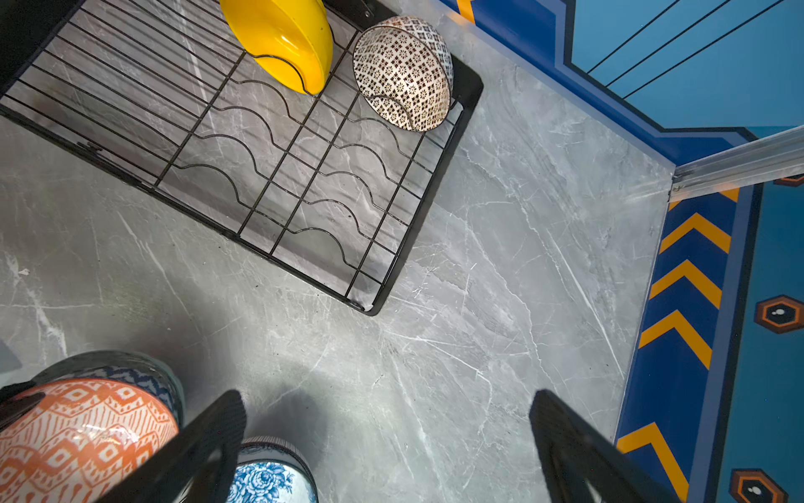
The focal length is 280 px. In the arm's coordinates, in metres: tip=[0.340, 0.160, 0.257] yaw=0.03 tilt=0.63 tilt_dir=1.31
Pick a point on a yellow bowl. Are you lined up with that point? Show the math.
Yellow bowl: pixel (286, 40)
Going straight down, the gripper lands at: (346, 318)
Offset right in the image: about -0.071 m
Offset up in the image: about 0.287 m
Image right, in the arm's axes = (cos(yaw), sin(yaw)) = (cos(0.03), sin(0.03)) = (1.000, 0.030)
Image up, in the arm's axes = (-sin(yaw), cos(yaw)) = (-0.030, 1.000)
Move = offset right * image right + offset up * image up = -0.071 * (1.000, 0.030) + 0.287 * (-0.030, 1.000) = (-0.080, 0.285) m
Goal = tip + move = (0.340, 0.160) + (-0.080, 0.285) = (0.260, 0.445) m
Distance to move = sqrt((-0.080)^2 + 0.285^2) = 0.296 m
Lined up (within 0.02 m)? 0.296 >= 0.02, so no
